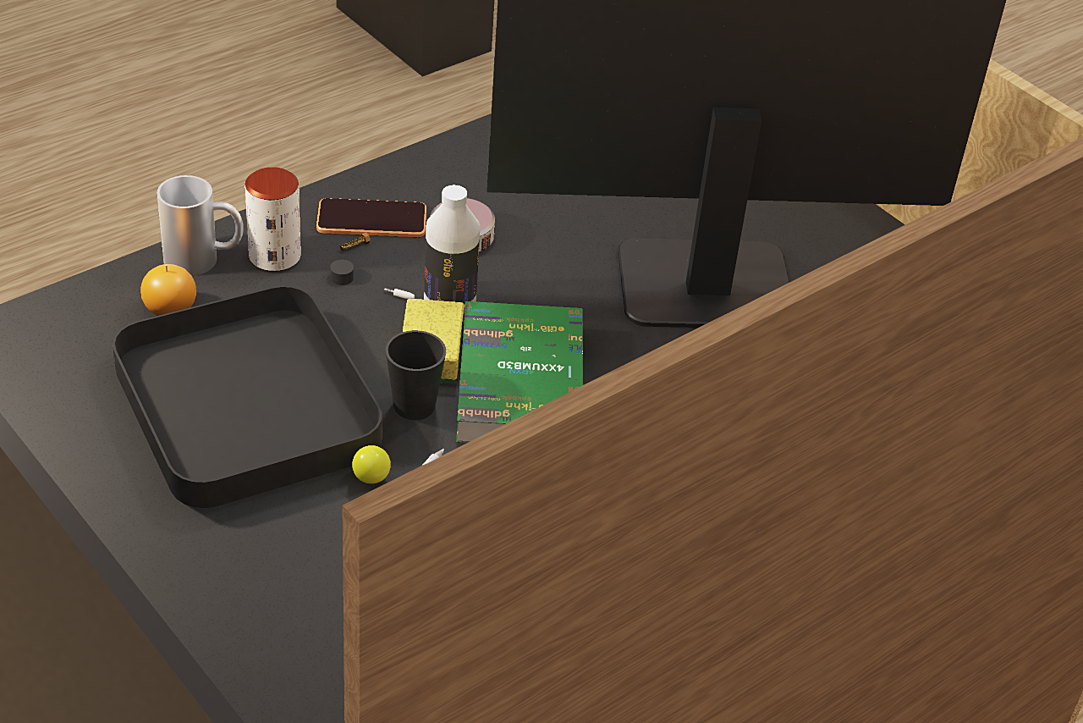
### Say the depth of point column 165, row 277.
(A) 2.17 meters (B) 3.92 meters
(A) 2.17 meters

### Where along the depth axis is the monitor located at column 733, row 120, counting from the camera?
(A) 1.23 meters (B) 2.11 meters
(B) 2.11 meters

### So how far away from us is the phone located at column 371, row 218 in this picture?
(A) 1.18 meters (B) 2.37 meters (C) 0.59 meters
(B) 2.37 meters

### Is point column 462, row 107 farther from the camera than the book located at column 515, row 362?
(A) No (B) Yes
(B) Yes

### Measured from the camera, is the ball located at column 371, row 464 farther than point column 39, row 254?
(A) No (B) Yes
(A) No

